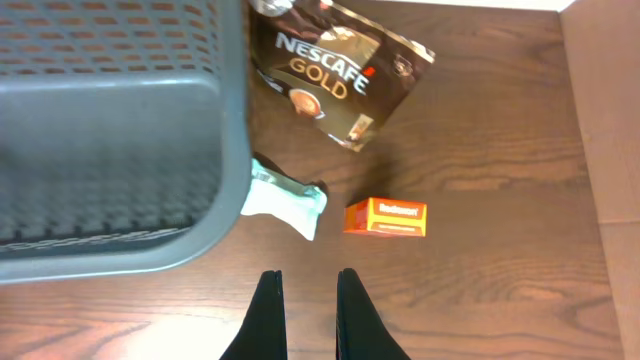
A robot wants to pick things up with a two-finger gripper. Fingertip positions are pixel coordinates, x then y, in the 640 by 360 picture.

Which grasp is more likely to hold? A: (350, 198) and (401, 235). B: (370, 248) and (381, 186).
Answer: B

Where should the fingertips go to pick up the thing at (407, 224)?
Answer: [[386, 243], [389, 194]]

